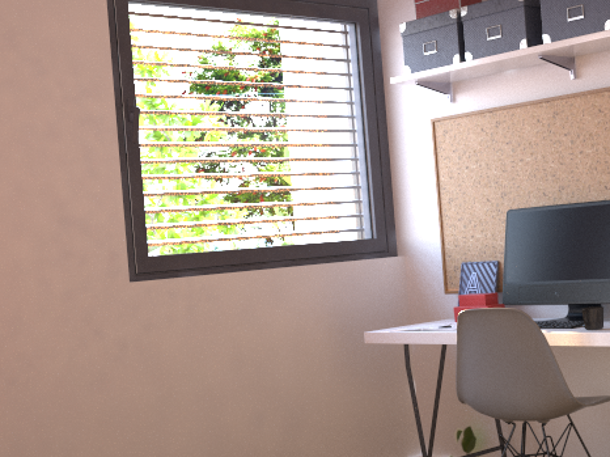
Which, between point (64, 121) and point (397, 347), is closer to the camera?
point (64, 121)

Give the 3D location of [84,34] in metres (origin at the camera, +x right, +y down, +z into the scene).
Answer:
(-0.86, -0.76, 4.60)

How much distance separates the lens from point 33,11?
4459 millimetres

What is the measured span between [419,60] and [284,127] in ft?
2.26

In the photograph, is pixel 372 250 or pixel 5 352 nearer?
pixel 5 352

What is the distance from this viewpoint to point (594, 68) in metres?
4.80

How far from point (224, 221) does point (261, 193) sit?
0.25 m

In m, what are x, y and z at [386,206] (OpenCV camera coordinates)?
(0.40, -0.11, 5.70)

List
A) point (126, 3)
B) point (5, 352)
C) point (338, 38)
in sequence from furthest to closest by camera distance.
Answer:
point (338, 38)
point (126, 3)
point (5, 352)

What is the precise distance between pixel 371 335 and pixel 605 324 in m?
1.06

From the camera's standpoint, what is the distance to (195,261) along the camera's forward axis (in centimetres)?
493

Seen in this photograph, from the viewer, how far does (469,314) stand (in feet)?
14.0

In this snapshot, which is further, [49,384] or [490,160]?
[490,160]

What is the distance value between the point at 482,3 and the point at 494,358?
1551 mm

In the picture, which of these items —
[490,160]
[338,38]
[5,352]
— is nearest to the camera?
[5,352]

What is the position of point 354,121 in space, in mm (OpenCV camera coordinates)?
(240, -520, 5623)

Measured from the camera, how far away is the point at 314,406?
5.25 metres

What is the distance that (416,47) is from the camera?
203 inches

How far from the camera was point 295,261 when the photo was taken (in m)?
5.30

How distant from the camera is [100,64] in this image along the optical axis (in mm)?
4632

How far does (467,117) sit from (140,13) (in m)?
1.53

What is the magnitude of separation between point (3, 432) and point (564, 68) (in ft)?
8.76

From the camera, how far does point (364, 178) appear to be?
5643mm
